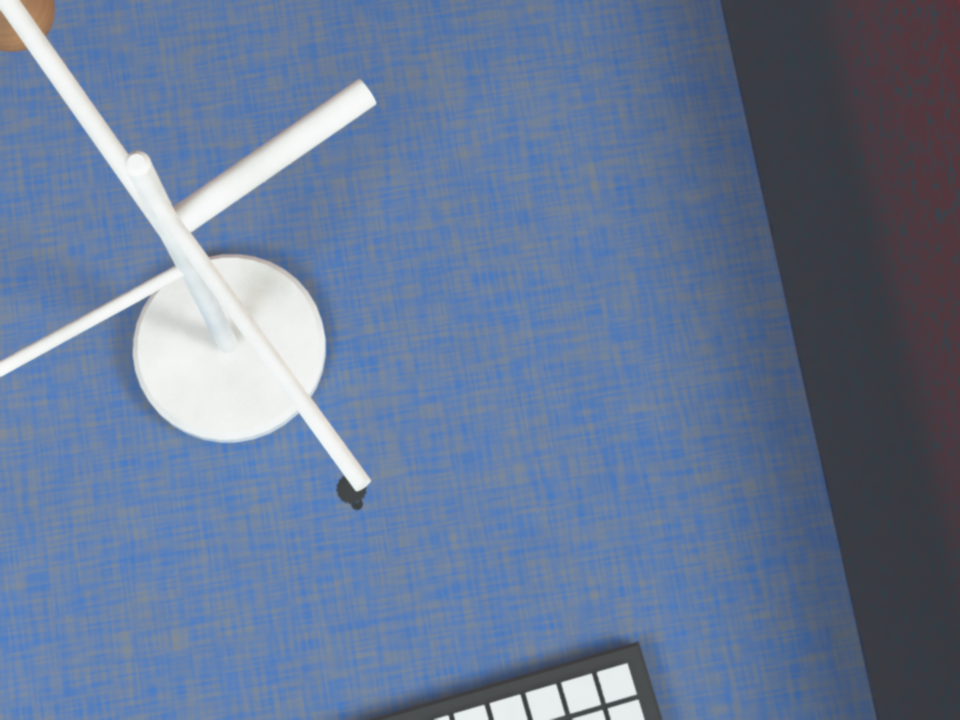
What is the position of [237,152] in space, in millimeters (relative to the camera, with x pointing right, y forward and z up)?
(-135, 1060, 115)

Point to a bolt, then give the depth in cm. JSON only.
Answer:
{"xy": [350, 493], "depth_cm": 75.2}

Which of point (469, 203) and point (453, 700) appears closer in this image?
point (453, 700)

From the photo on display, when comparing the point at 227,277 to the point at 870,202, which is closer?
the point at 227,277

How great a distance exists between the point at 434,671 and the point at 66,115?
0.37 meters

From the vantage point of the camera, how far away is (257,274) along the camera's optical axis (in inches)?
40.48

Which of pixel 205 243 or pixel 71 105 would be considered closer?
pixel 71 105

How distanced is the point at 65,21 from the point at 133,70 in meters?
0.05

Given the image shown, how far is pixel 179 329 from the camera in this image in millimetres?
1021

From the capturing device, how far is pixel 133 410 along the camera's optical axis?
1024 mm

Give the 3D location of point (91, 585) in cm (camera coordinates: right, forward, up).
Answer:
(-20.4, 100.1, -11.8)

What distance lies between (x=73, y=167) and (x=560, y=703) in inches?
15.63

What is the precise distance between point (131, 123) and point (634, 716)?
426 mm

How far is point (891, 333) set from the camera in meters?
1.16

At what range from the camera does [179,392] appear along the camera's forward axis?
1.01m

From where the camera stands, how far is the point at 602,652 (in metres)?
0.98

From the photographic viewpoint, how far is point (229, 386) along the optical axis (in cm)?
101.3

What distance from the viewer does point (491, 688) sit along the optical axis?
97.4 centimetres
